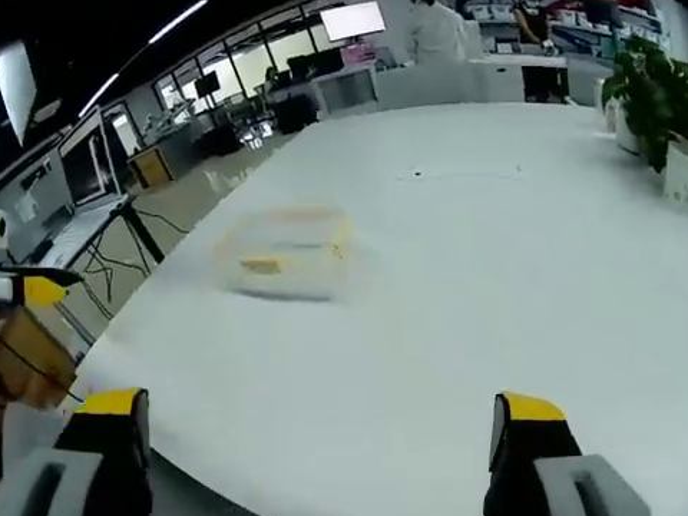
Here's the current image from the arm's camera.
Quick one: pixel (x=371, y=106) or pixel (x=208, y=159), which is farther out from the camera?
Pixel (x=208, y=159)
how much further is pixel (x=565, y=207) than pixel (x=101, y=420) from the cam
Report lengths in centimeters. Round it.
32 cm
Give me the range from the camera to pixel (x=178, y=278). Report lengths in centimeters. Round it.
51 cm
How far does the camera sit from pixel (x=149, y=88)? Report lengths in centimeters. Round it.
447 cm
